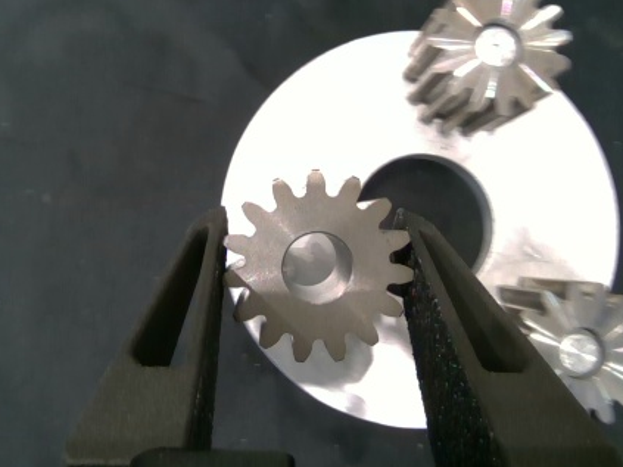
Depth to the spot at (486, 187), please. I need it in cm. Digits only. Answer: 17.5
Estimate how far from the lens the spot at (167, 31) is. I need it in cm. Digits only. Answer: 17.5
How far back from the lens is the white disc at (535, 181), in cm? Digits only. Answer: 17.7
